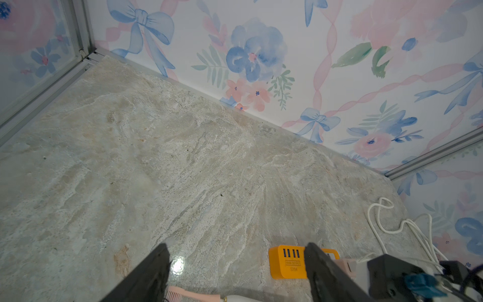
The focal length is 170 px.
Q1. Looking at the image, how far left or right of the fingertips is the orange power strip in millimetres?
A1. right by 87 millimetres

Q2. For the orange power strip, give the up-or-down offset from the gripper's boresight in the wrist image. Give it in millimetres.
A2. down by 205 millimetres

